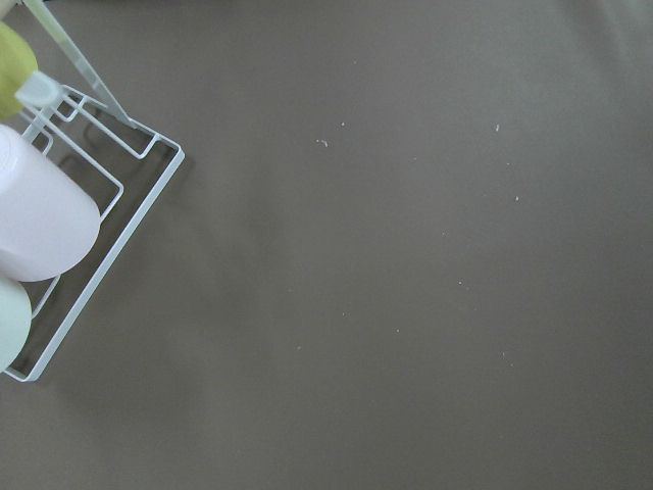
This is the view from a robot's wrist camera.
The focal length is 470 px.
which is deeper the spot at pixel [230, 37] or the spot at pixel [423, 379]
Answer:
The spot at pixel [230, 37]
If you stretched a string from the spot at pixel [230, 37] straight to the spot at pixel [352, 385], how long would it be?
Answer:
34.4 cm
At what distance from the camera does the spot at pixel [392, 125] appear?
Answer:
44.4 cm
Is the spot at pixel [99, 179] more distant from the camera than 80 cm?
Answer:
Nope
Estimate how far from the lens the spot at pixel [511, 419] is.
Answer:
38.5 cm
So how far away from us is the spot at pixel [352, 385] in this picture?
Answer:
38.7 cm
